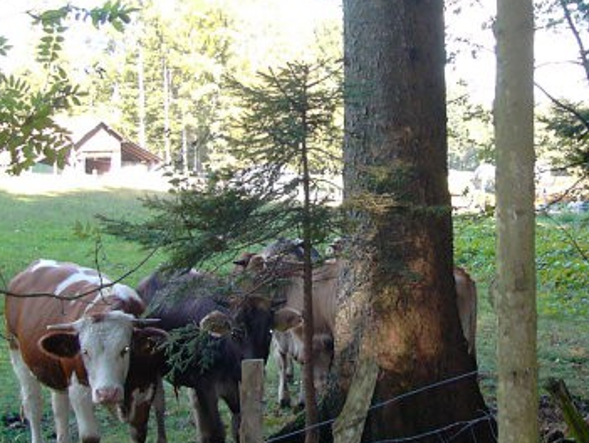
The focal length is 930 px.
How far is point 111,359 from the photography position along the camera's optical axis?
297 inches

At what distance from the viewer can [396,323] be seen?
602 cm

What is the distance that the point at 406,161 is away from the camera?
598cm

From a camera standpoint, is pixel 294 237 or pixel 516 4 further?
pixel 294 237

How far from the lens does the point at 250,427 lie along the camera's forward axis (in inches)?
158

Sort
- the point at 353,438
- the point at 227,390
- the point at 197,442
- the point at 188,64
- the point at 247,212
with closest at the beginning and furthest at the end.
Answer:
the point at 353,438 < the point at 247,212 < the point at 227,390 < the point at 197,442 < the point at 188,64

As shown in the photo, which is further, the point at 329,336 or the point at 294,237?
the point at 329,336

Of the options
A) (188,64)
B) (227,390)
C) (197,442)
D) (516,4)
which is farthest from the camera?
(188,64)

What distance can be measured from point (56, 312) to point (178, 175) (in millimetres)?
4011

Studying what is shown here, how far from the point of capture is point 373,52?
20.1 ft

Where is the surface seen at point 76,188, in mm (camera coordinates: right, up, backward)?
(-8411, 1293, -36464)

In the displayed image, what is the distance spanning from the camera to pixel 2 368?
44.6 feet

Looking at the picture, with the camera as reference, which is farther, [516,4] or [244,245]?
[244,245]

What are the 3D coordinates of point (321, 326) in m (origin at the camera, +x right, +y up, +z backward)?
(0.31, -1.19, -10.70)

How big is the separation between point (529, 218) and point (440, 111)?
2683 millimetres

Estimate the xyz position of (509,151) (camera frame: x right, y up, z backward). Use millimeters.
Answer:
(843, 272, -3581)

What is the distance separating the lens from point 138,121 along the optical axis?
211 feet

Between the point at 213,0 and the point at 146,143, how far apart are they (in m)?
15.0

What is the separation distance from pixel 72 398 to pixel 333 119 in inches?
158

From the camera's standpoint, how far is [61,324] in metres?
8.12

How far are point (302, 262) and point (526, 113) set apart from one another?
263 centimetres

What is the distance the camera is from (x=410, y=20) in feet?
20.0

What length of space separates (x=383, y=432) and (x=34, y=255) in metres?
16.8
